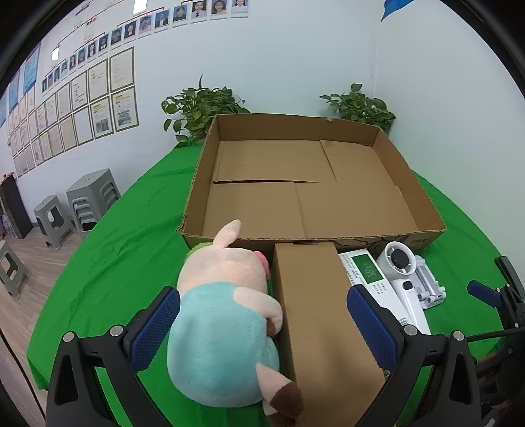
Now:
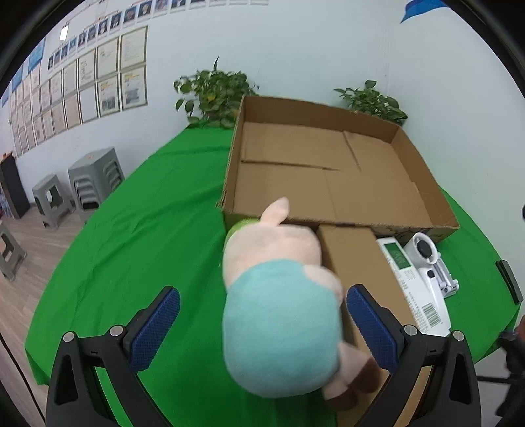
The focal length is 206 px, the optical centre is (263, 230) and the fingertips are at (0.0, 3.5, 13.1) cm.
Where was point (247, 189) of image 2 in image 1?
[214, 210]
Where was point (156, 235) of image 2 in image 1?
[137, 256]
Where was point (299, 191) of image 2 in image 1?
[268, 208]
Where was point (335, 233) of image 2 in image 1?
[290, 251]
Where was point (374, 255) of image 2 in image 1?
[334, 271]
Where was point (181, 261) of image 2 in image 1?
[157, 280]
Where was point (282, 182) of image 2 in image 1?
[252, 200]
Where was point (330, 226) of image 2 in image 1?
[287, 244]
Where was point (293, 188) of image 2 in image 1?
[262, 205]
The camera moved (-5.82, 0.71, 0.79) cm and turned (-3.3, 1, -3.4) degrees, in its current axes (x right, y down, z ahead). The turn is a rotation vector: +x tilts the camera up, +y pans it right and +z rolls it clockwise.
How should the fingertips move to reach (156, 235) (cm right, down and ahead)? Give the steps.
Match in image 1: (137, 256)
Lens distortion: too large to triangulate
Depth by eye ≈ 31.7 cm
Right of the camera ≈ -18.3 cm
Down from the camera ≈ 0.8 cm
From the fingertips = (right, down, depth) − fingertips = (-18.3, 0.8, 31.7) − (0.0, 3.5, 13.1) = (-18.3, -2.7, 18.6) cm
Would the fingertips close on that exact spot? no
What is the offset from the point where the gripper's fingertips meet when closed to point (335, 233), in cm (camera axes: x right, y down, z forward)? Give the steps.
Match in image 1: (290, 251)
Lens distortion: small
Corrected for the turn = (290, 251) rotated by (3.3, -1, 3.4) degrees = (285, 240)
Parallax in x = 285 − 335 = -50 px
Pixels from centre = 285 − 263 = 22 px
Depth = (focal length × move right − pixels from centre × move ahead) / parallax = (206 × (-5.82) − 22 × 0.79) / (-50) = (-1198.92 − 17.38) / (-50) = -1216.3 / (-50) = 24.3 cm
Right of the camera ≈ 8.9 cm
Down from the camera ≈ 0.3 cm
From the fingertips = (right, down, depth) − fingertips = (8.9, 0.3, 24.3) − (0.0, 3.5, 13.1) = (8.9, -3.2, 11.2) cm
Would the fingertips close on that exact spot? no
